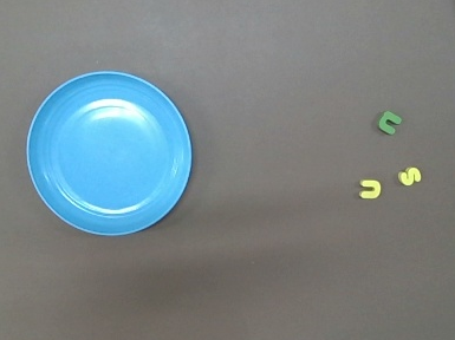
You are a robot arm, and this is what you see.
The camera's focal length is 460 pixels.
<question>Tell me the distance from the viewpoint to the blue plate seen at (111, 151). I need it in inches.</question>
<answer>~22.3 in</answer>
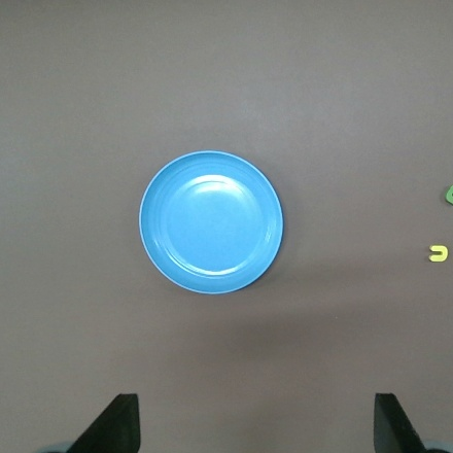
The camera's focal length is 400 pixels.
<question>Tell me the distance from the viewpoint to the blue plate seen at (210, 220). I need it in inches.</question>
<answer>~22.3 in</answer>
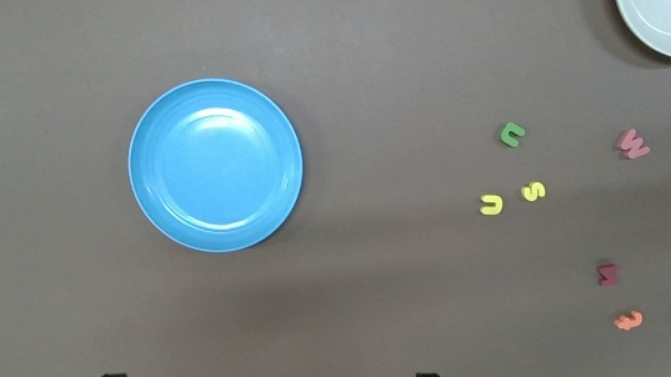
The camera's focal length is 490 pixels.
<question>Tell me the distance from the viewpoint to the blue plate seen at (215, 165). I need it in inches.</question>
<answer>~22.3 in</answer>
